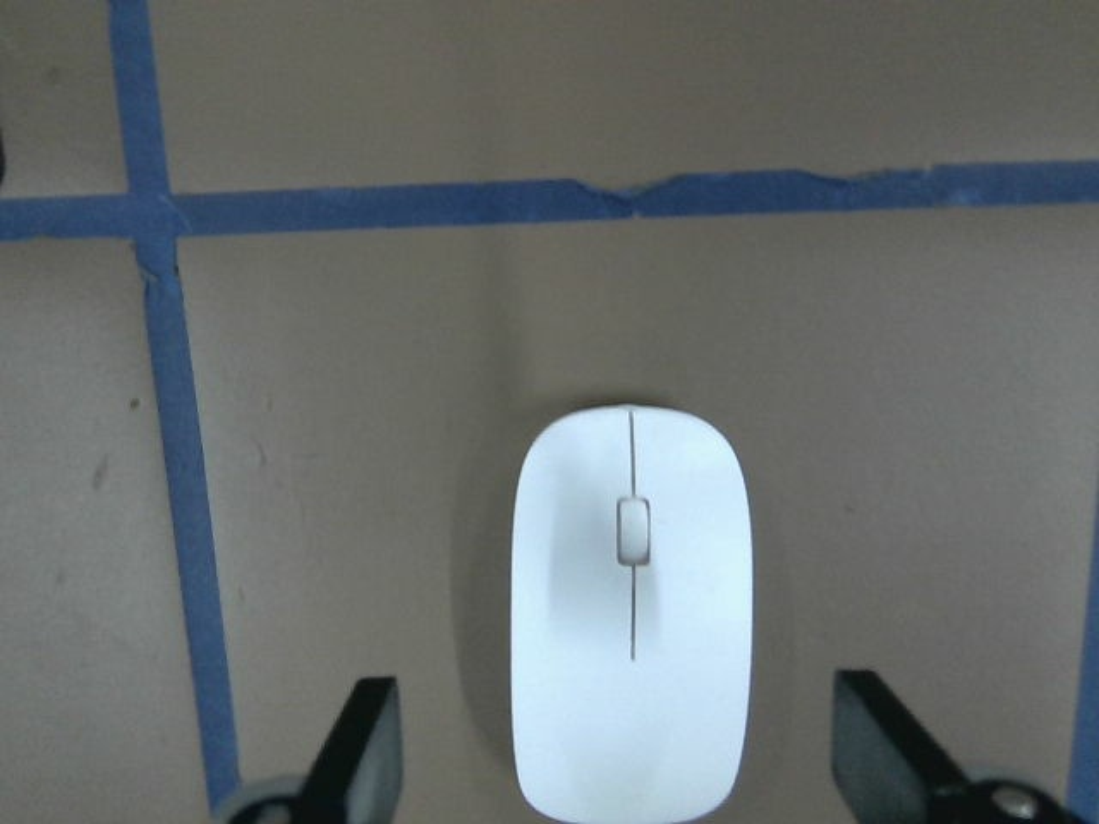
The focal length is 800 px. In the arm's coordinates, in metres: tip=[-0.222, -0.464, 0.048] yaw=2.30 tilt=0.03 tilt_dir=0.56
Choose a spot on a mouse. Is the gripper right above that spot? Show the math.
Mouse: pixel (631, 531)
Where the gripper would land: (602, 626)
Error right in the image ≈ 0.007 m
Error up in the image ≈ 0.024 m
Image right, in the arm's axes = (cos(yaw), sin(yaw)) = (cos(2.30), sin(2.30)) = (-0.666, 0.746)
Image up, in the arm's axes = (-sin(yaw), cos(yaw)) = (-0.746, -0.666)
Move = error right * image right + error up * image up = 0.007 * (-0.666, 0.746) + 0.024 * (-0.746, -0.666) = (-0.023, -0.011) m
Goal = tip + move = (-0.222, -0.464) + (-0.023, -0.011) = (-0.245, -0.475) m
Distance to move = sqrt((-0.023)^2 + (-0.011)^2) = 0.025 m
Lined up (within 0.02 m)? 0.025 >= 0.02, so no
